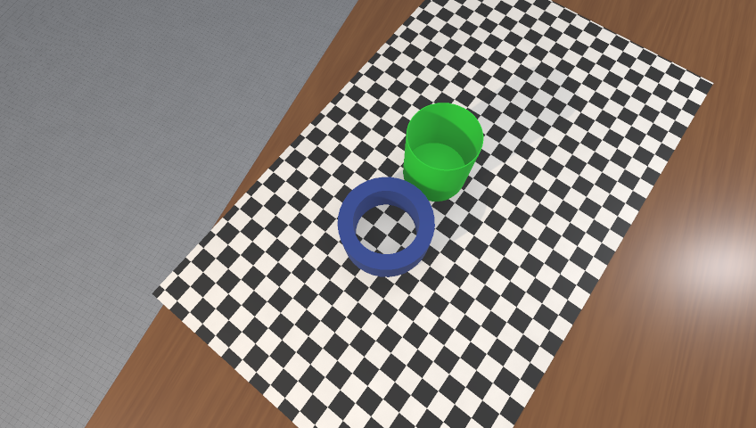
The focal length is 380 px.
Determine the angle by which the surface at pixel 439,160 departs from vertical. 90 degrees
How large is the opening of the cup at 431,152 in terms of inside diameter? 8.2 cm
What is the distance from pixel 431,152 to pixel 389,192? 10.0 cm
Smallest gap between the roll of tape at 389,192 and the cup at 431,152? 0.8 cm
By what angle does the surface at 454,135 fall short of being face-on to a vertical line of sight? 90 degrees
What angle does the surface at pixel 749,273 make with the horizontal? 0 degrees
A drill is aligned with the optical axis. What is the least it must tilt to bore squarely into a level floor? 19 degrees
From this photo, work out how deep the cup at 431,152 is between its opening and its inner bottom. 8.8 cm
